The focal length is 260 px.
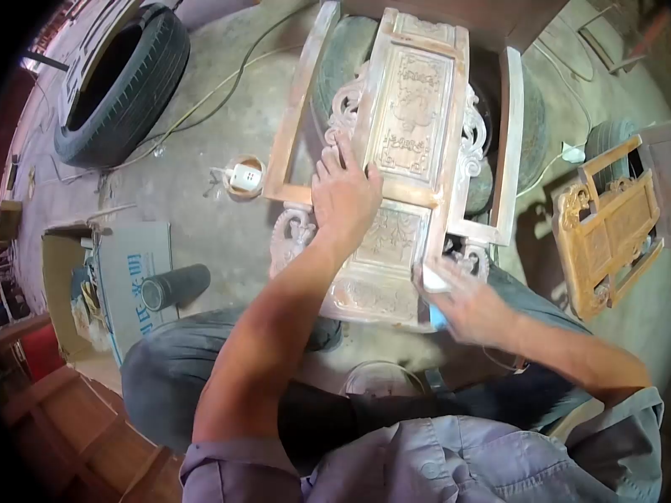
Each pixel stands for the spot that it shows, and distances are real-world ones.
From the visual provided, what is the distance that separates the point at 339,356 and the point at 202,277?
15.47 inches

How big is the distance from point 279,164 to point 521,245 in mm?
650

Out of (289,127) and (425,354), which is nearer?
(289,127)

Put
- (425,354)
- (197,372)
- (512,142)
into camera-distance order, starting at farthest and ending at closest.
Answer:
(425,354) → (512,142) → (197,372)

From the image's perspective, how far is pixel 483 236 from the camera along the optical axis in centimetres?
37.2

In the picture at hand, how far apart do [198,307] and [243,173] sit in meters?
0.361

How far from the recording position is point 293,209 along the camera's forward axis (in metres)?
0.396

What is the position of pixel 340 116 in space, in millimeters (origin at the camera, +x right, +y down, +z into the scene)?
(3, -218, 375)

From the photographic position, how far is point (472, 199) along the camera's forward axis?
40.4cm

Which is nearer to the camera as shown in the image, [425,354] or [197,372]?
[197,372]

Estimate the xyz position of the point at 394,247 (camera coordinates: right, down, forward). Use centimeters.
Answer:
(9.0, -0.7, 39.0)

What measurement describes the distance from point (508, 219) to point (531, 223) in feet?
1.118

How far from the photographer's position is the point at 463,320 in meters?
0.318

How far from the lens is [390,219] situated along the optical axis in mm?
390

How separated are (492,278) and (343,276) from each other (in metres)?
0.321

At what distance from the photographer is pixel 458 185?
37.0 cm

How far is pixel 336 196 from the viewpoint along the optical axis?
0.351 m

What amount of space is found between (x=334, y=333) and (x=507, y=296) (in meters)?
0.367

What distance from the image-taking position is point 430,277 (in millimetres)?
358

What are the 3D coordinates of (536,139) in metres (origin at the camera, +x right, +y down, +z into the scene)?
(0.418, -0.245, 0.384)

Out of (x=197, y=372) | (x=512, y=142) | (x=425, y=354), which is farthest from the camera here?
(x=425, y=354)

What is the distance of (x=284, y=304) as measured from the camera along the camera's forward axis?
22.9cm

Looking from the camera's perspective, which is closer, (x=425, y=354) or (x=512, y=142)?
(x=512, y=142)
